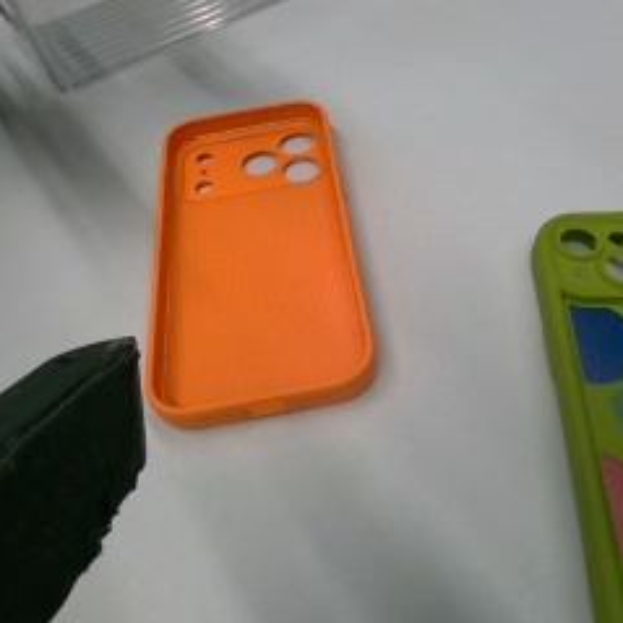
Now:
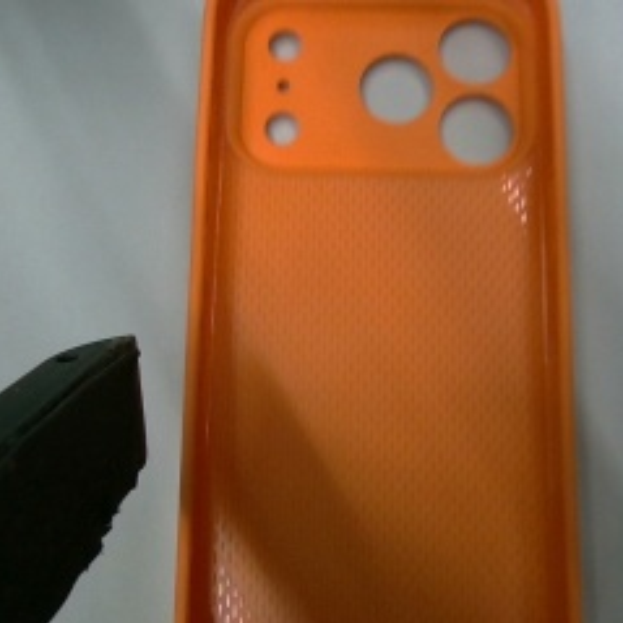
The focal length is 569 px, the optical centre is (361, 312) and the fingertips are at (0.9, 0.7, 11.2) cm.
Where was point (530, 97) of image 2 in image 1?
[323, 151]
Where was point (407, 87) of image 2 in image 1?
[266, 163]
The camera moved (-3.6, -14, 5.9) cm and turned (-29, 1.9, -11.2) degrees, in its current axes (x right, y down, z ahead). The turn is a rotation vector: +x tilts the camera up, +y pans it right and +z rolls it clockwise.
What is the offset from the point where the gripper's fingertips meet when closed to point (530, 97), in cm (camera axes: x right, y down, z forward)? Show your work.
Same point in image 1: (323, 151)
Lens distortion: small
With the camera's turn undone = (323, 151) rotated by (29, -1.9, 11.2) degrees = (366, -261)
Disparity in y = -261 - 97 = -358 px
Pixels from centre = -261 - 312 = -573 px
Depth = (focal length · move down - pixels from centre · move ahead) / disparity = (569 · (-14) - (-573) · 5.9) / (-358) = (-7966 - (-3380.7)) / (-358) = -4585.3 / (-358) = 12.8 cm
Right of the camera = (x - centre x) · depth / focal length = (530 - 361) · 12.8 / 569 = 3.8 cm
Down from the camera = (y - centre y) · depth / focal length = (97 - 312) · 12.8 / 569 = -4.8 cm
Offset = (right, down, depth) - fingertips = (3.8, -4.8, 12.8) - (0.9, 0.7, 11.2) = (2.9, -5.5, 1.6) cm
If I closed now, would that point be between the fingertips? no
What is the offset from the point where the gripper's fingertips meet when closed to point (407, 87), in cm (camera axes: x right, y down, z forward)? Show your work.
Same point in image 1: (266, 163)
Lens distortion: small
With the camera's turn undone = (266, 163) rotated by (29, -1.9, 11.2) degrees = (287, -259)
Disparity in y = -259 - 87 = -346 px
Pixels from centre = -259 - 312 = -571 px
Depth = (focal length · move down - pixels from centre · move ahead) / disparity = (569 · (-14) - (-571) · 5.9) / (-346) = (-7966 - (-3368.9)) / (-346) = -4597.1 / (-346) = 13.3 cm
Right of the camera = (x - centre x) · depth / focal length = (407 - 361) · 13.3 / 569 = 1.1 cm
Down from the camera = (y - centre y) · depth / focal length = (87 - 312) · 13.3 / 569 = -5.3 cm
Offset = (right, down, depth) - fingertips = (1.1, -5.3, 13.3) - (0.9, 0.7, 11.2) = (0.2, -6.0, 2.1) cm
If I closed now, would that point be between the fingertips? no
